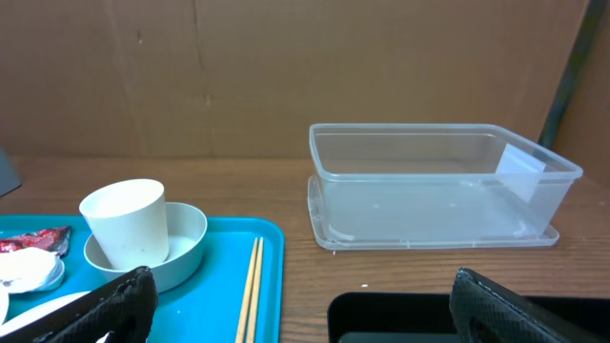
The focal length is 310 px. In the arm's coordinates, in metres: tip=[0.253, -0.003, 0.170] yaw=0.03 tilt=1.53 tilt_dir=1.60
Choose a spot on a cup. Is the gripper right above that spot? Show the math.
Cup: at (134, 249)
Where the gripper would land: below the picture
Error right in the picture ≈ -0.165 m
Error up in the picture ≈ 0.165 m
Picture right, in the arm's axes = (cos(yaw), sin(yaw)) = (cos(0.03), sin(0.03)) = (1.000, 0.030)
Picture up, in the arm's axes = (-sin(yaw), cos(yaw)) = (-0.030, 1.000)
Move = error right × picture right + error up × picture up = -0.165 × (1.000, 0.030) + 0.165 × (-0.030, 1.000) = (-0.170, 0.160) m
New position = tip + move = (0.253, -0.003) + (-0.170, 0.160) = (0.083, 0.157) m
Distance to move = √((-0.170)² + 0.160²) = 0.233 m
Lined up (within 0.02 m)? 0.233 ≥ 0.02, so no
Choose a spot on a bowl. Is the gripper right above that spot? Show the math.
Bowl: at (187, 220)
Where the gripper would land: below the picture
Error right in the picture ≈ -0.142 m
Error up in the picture ≈ 0.240 m
Picture right, in the arm's axes = (cos(yaw), sin(yaw)) = (cos(0.03), sin(0.03)) = (1.000, 0.030)
Picture up, in the arm's axes = (-sin(yaw), cos(yaw)) = (-0.030, 1.000)
Move = error right × picture right + error up × picture up = -0.142 × (1.000, 0.030) + 0.240 × (-0.030, 1.000) = (-0.149, 0.236) m
New position = tip + move = (0.253, -0.003) + (-0.149, 0.236) = (0.104, 0.233) m
Distance to move = √((-0.149)² + 0.236²) = 0.279 m
Lined up (within 0.02 m)? 0.279 ≥ 0.02, so no
